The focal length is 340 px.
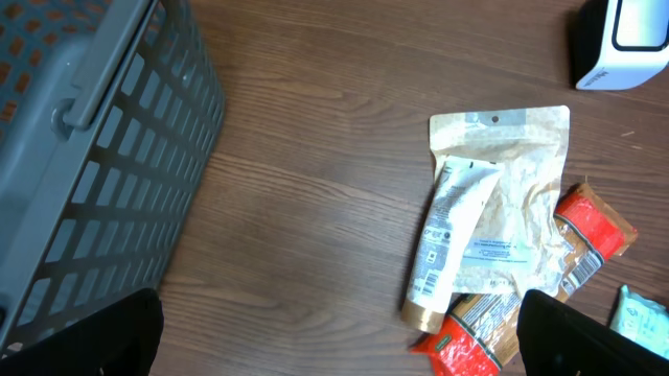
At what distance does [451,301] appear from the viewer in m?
0.416

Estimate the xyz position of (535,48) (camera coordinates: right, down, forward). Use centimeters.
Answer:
(28.5, -20.2, 48.1)

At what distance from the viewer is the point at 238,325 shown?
0.417 m

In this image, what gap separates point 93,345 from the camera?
68 mm

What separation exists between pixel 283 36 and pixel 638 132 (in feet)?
1.677

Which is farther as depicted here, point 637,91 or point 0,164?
point 637,91

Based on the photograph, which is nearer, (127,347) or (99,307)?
(127,347)

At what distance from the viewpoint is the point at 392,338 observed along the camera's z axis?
0.419 m

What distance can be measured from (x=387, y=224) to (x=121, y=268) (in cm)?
29.2

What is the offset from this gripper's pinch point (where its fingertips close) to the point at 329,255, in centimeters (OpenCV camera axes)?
(-0.7, 5.0, 33.6)

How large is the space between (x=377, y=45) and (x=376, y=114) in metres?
0.101

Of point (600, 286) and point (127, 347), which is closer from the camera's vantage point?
point (127, 347)

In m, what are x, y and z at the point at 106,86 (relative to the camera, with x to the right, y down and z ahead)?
(-0.123, -0.055, 0.180)

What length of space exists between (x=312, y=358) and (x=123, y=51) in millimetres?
375

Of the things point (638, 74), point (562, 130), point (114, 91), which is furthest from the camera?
point (638, 74)

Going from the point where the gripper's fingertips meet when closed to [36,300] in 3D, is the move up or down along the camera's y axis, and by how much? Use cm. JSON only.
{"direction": "down", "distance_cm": 3.1}

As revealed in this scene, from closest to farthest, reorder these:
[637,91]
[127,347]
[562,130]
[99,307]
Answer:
[127,347] < [99,307] < [562,130] < [637,91]

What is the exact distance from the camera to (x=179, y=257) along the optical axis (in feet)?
1.396

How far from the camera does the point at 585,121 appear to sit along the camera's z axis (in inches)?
18.39

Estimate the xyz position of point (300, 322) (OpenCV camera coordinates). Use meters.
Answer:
(-0.044, 0.164, 0.419)

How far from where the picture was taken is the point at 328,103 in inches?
18.09

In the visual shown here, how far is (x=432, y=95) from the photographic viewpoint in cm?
46.6

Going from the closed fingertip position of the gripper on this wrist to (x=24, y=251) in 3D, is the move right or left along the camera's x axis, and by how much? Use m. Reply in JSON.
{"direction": "left", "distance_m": 0.157}

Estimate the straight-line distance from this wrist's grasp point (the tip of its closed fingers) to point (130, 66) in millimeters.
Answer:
186

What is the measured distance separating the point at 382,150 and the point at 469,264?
0.584ft

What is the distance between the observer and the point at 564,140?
0.392 m

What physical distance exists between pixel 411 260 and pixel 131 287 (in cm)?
31.1
